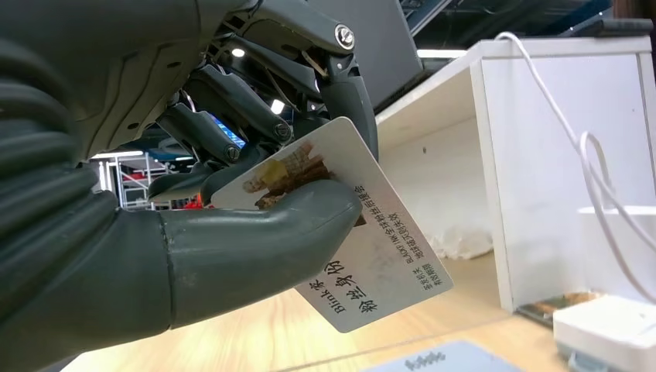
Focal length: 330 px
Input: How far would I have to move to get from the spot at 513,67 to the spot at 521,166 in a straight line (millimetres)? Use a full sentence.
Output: The estimated distance from the spot at 521,166 to the spot at 513,67 is 90 millimeters.
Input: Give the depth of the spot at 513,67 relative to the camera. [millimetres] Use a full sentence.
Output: From where the picture was taken, the spot at 513,67 is about 299 millimeters away.
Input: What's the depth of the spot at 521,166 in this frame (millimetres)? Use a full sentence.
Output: From the viewpoint of this photo, the spot at 521,166 is 298 millimeters away.
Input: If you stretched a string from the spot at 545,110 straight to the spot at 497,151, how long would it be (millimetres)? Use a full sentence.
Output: distance from the spot at 545,110 to the spot at 497,151 is roughly 67 millimeters
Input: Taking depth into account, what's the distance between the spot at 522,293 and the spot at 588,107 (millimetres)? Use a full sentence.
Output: The spot at 588,107 lies at a distance from the spot at 522,293 of about 189 millimeters.
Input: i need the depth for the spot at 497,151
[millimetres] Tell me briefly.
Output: The camera depth at the spot at 497,151 is 292 millimeters.
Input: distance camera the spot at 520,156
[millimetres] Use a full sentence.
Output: Seen from the camera, the spot at 520,156 lies at a depth of 298 millimeters.
